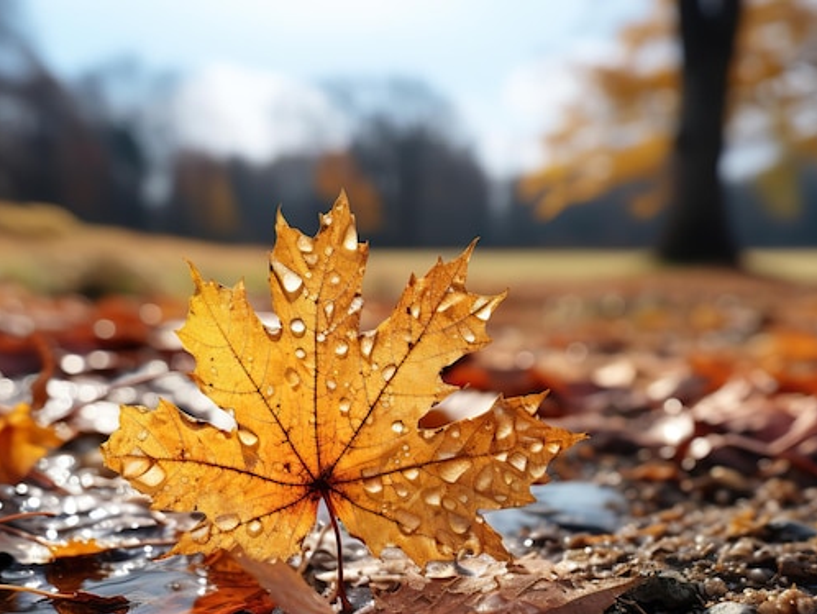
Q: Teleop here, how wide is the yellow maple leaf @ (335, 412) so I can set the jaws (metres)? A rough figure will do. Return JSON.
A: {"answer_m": 0.09}
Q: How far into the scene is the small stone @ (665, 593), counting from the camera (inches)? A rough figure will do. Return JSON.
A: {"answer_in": 10}
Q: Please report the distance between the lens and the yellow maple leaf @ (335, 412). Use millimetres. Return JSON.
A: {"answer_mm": 250}
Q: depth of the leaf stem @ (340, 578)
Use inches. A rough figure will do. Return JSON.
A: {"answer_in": 10}
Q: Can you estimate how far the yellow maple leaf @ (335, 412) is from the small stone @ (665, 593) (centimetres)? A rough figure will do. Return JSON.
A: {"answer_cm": 8}
